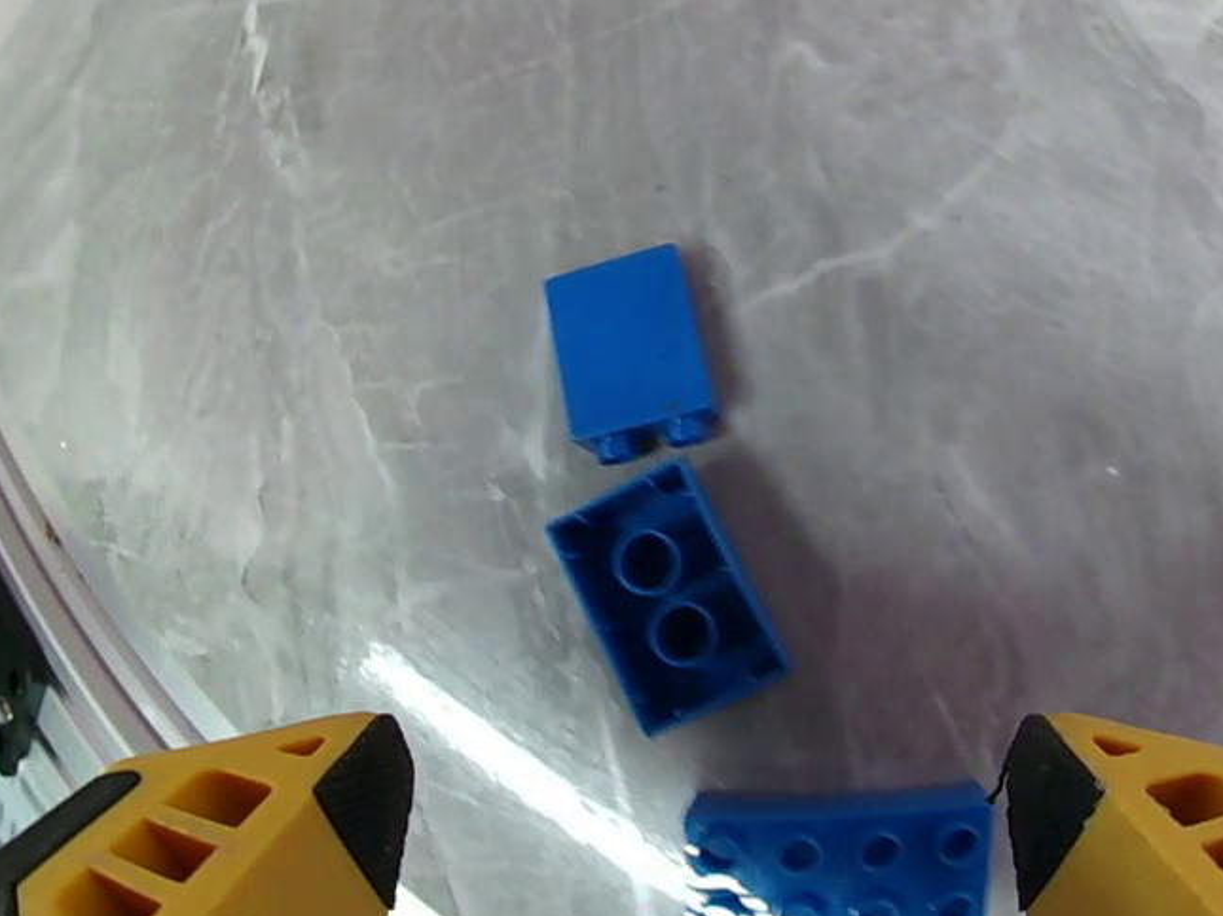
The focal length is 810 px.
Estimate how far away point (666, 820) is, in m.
0.160
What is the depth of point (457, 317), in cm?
19.7
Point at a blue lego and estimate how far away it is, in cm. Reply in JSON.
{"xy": [857, 861], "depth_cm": 13.1}
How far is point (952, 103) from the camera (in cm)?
19.2
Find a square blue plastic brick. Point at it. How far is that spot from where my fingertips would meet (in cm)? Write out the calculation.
Where the fingertips would meet: pixel (717, 766), depth: about 9.0 cm
Square blue plastic brick: pixel (677, 619), depth: about 15.4 cm
Forward = object depth - fingertip depth = 15.4 - 9.0 = 6.4 cm
Right of the fingertips: about -0.6 cm
Down from the fingertips: about 0.1 cm
Distance = sqrt(forward^2 + right^2 + down^2) = sqrt(6.4^2 + (-0.6)^2 + 0.1^2) = 6.4 cm
